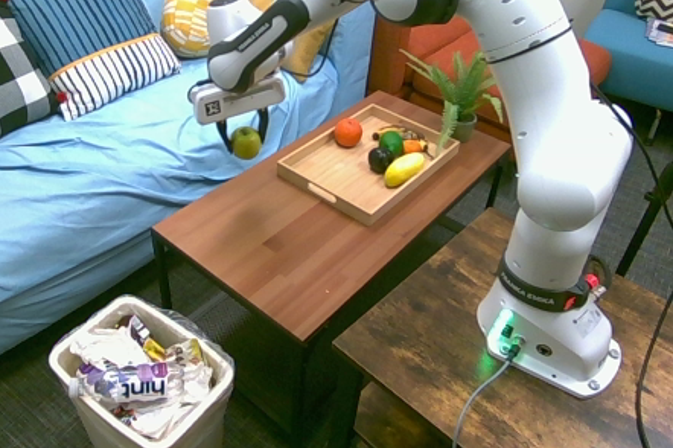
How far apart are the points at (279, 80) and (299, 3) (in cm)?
33.7
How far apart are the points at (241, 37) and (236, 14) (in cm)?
12.8
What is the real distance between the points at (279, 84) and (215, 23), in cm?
20.5
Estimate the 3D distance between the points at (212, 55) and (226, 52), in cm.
3.6
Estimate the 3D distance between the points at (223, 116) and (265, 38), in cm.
31.7
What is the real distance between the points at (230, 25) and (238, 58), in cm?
12.9
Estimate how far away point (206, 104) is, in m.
1.245
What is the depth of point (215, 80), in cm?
109.0
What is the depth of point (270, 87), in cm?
128.0
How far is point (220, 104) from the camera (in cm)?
125.6
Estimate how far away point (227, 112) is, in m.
1.273
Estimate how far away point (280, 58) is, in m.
1.125
